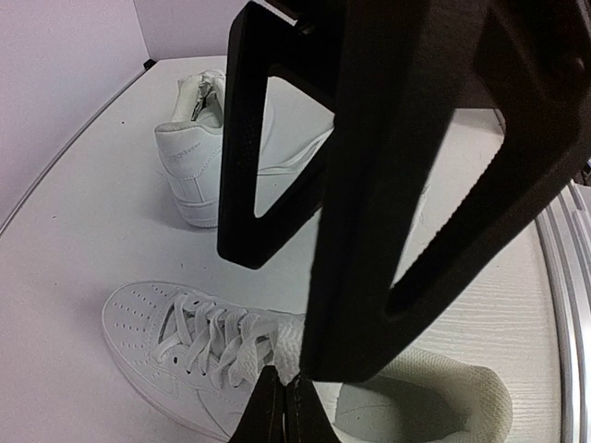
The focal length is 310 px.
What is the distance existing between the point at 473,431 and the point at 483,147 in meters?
0.38

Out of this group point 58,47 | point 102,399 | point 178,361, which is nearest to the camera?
point 178,361

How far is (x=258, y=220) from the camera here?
95mm

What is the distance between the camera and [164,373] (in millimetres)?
170

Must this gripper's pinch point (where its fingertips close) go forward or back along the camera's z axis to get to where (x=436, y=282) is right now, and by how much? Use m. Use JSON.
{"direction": "back", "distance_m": 0.048}

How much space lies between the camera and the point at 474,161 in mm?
355

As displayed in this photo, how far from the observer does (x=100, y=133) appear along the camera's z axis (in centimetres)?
46.6

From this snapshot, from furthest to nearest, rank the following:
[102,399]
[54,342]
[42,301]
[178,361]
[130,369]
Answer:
[42,301]
[54,342]
[102,399]
[130,369]
[178,361]

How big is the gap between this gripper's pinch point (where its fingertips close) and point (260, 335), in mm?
50

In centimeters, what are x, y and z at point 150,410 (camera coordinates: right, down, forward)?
(-11.1, 15.7, 20.4)

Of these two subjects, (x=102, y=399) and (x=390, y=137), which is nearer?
(x=390, y=137)

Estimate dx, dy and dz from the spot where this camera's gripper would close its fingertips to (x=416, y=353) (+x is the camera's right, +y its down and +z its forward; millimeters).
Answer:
(67, 21, 52)

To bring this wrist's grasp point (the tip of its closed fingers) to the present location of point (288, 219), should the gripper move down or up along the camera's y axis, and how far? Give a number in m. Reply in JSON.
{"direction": "up", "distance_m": 0.051}

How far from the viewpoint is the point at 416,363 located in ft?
0.47

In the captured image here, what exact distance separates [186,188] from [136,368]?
0.16 meters

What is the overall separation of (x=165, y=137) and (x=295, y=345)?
0.638 feet

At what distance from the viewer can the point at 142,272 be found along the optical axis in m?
0.29

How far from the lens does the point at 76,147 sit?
17.65 inches

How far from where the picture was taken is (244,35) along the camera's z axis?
0.08 meters

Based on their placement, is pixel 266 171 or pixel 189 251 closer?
pixel 189 251

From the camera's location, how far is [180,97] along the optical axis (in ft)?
0.97

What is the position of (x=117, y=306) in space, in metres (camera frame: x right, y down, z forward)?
(-0.129, 0.069, 0.208)

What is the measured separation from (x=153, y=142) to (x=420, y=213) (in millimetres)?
371

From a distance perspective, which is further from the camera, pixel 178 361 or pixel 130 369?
pixel 130 369

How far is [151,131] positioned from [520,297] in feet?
1.72

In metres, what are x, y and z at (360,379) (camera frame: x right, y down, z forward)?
(0.012, 0.028, 0.047)

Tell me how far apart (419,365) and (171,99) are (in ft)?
1.77
